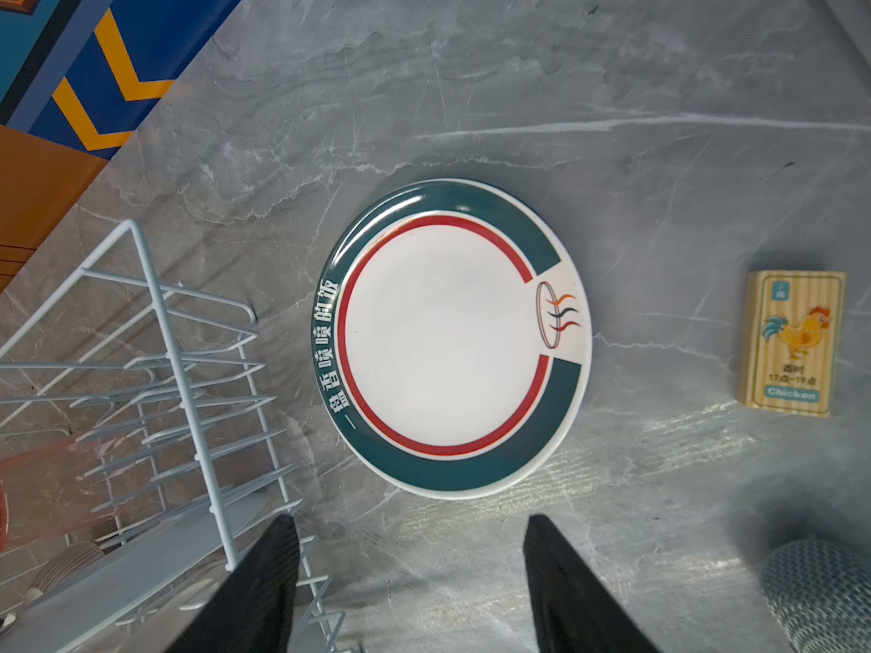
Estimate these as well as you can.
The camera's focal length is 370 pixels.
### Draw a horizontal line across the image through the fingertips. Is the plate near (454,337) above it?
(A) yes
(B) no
A

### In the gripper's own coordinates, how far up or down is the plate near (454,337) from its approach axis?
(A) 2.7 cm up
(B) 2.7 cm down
B

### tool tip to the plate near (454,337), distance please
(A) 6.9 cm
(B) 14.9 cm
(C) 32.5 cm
B

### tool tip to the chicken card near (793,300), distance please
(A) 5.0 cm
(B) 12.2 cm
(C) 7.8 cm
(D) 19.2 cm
D

